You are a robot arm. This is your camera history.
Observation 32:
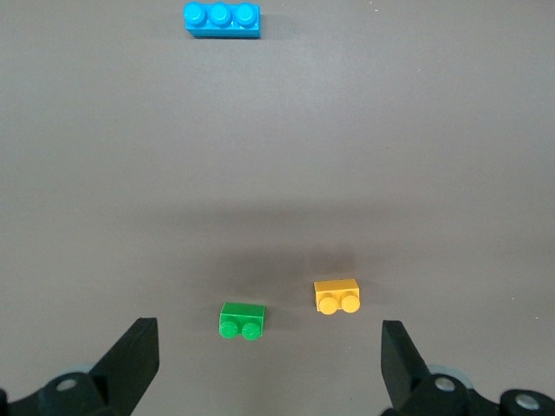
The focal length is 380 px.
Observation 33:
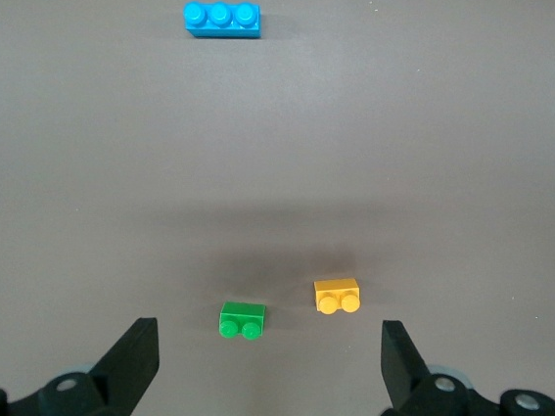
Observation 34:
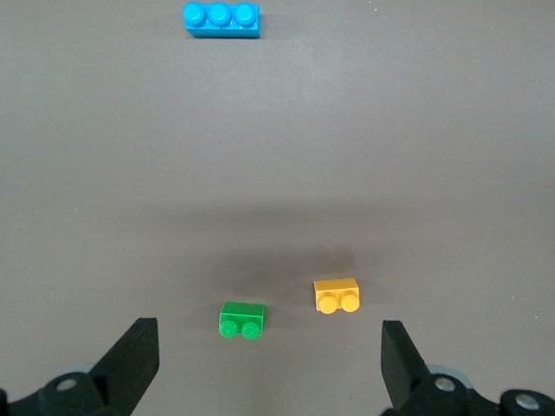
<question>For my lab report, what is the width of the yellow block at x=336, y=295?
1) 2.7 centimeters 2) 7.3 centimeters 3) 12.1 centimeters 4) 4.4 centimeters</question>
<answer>4</answer>
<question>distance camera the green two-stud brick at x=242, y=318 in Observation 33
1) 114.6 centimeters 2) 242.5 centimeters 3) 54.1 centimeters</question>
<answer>3</answer>
